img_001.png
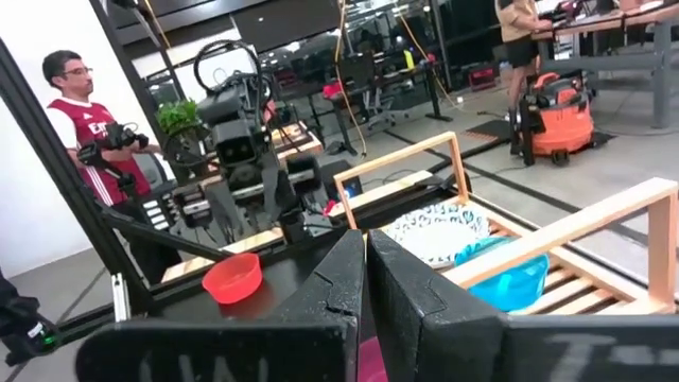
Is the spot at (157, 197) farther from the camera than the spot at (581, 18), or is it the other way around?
the spot at (581, 18)
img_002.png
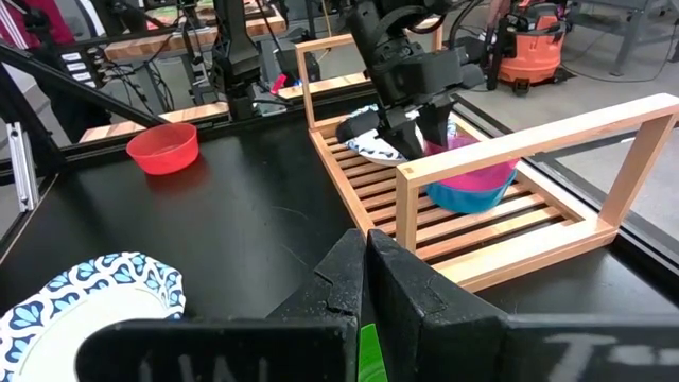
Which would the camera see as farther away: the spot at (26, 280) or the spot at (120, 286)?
the spot at (26, 280)
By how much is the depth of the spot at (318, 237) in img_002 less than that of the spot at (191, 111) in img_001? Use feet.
4.0 ft
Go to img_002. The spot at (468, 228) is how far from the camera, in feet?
1.3 ft
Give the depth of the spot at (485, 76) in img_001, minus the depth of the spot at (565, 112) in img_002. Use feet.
6.5 ft
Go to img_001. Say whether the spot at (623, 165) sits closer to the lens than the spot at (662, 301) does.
no
